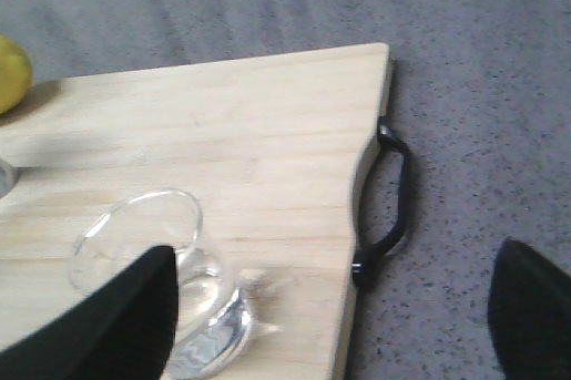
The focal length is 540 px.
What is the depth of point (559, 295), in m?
0.090
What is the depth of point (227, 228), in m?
0.271
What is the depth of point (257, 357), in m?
0.212
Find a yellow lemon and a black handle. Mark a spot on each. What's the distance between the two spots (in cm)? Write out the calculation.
Yellow lemon: pixel (7, 64), depth: about 40.2 cm
Black handle: pixel (366, 260), depth: about 24.0 cm
Offset in the image plane: about 27.8 cm
Depth offset = 40.2 - 24.0 = 16.2 cm
Straight-line distance = sqrt(offset in the image plane^2 + depth offset^2) = sqrt(27.8^2 + 16.2^2) = 32.2 cm
